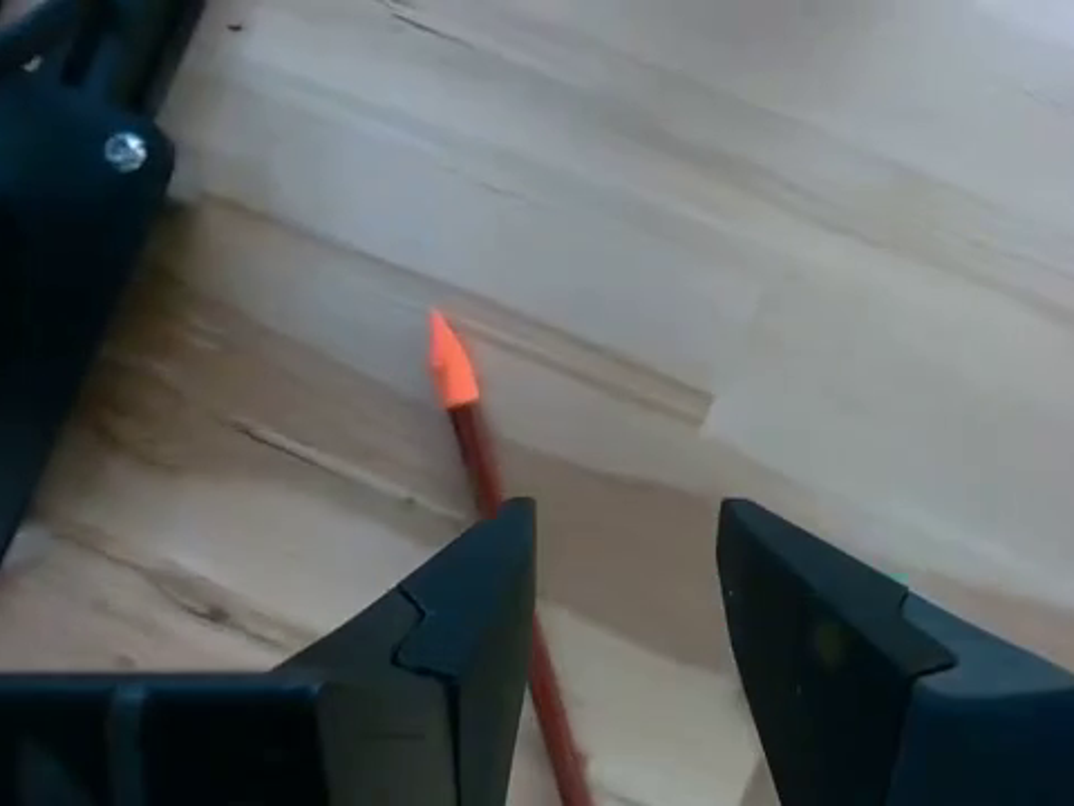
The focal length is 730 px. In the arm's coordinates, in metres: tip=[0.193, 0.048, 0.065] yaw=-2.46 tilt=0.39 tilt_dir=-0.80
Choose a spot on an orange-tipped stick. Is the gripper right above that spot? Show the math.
Orange-tipped stick: at (486, 475)
Spot straight below the gripper: (625, 495)
Error right in the picture ≈ -0.036 m
Error up in the picture ≈ 0.006 m
Picture right, in the arm's axes = (cos(yaw), sin(yaw)) = (cos(-2.46), sin(-2.46)) = (-0.777, -0.630)
Picture up, in the arm's axes = (-sin(yaw), cos(yaw)) = (0.630, -0.777)
Move = error right * picture right + error up * picture up = -0.036 * (-0.777, -0.630) + 0.006 * (0.630, -0.777) = (0.032, 0.018) m
Goal = tip + move = (0.193, 0.048) + (0.032, 0.018) = (0.225, 0.066) m
Distance to move = sqrt(0.032^2 + 0.018^2) = 0.037 m
Lined up (within 0.02 m)? 0.037 >= 0.02, so no
